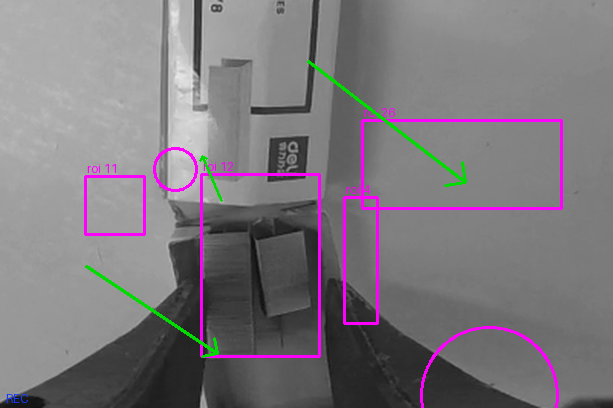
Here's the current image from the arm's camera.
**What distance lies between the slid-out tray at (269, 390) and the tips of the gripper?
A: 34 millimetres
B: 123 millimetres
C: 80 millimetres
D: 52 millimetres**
A

